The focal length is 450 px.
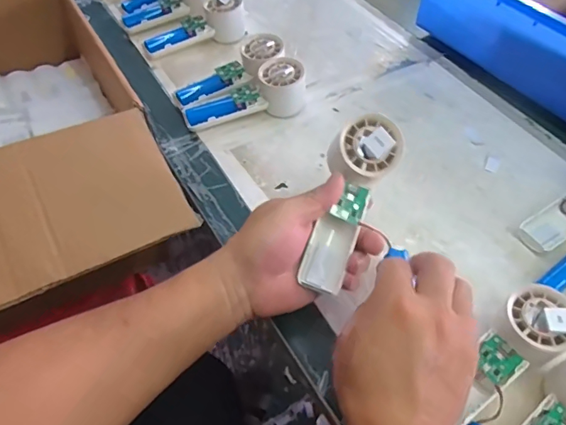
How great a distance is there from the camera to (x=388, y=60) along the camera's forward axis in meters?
0.665

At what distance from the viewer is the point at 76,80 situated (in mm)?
640

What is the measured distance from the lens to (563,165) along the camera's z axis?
0.534 metres

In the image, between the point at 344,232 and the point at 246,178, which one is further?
the point at 246,178

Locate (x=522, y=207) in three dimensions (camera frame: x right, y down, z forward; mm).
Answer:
(268, -6, 501)

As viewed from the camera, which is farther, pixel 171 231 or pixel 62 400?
pixel 171 231

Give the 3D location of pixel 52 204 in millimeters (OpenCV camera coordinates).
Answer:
(-204, -7, 398)

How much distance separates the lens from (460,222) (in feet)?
1.600

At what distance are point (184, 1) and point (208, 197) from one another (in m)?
0.358

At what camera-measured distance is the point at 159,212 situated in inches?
16.32

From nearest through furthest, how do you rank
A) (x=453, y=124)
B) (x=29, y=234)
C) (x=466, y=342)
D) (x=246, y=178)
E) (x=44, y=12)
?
(x=466, y=342)
(x=29, y=234)
(x=246, y=178)
(x=453, y=124)
(x=44, y=12)

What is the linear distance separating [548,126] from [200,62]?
19.28 inches

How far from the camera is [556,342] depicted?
35.6 cm

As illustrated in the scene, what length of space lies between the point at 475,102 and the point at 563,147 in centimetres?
12.3

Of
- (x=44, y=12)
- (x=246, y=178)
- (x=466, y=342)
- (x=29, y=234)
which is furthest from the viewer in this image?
(x=44, y=12)

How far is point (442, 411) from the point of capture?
27.7 centimetres

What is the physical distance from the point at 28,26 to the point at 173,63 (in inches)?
8.25

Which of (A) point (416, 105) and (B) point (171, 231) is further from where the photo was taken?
(A) point (416, 105)

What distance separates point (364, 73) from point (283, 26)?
0.554ft

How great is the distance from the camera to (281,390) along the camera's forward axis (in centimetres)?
106.7

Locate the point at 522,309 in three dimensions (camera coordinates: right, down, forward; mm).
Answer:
(198, 80, 371)

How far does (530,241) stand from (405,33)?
406 mm

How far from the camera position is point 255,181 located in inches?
20.16
